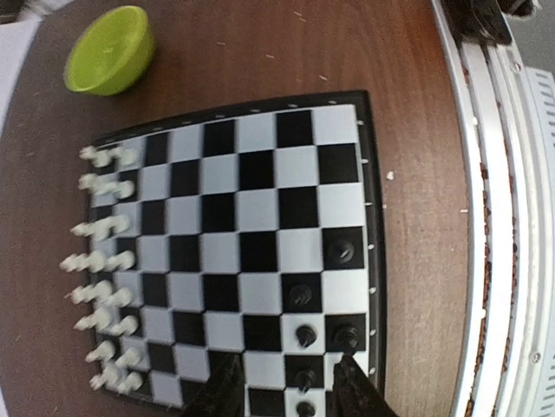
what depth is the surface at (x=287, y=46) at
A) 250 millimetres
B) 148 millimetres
A
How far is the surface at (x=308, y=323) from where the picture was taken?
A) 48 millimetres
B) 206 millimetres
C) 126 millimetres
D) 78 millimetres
B
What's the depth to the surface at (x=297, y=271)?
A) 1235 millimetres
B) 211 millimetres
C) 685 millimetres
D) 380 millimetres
B
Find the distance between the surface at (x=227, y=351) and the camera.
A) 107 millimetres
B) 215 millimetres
B
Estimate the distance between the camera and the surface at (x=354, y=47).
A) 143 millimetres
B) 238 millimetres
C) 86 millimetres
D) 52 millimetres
B
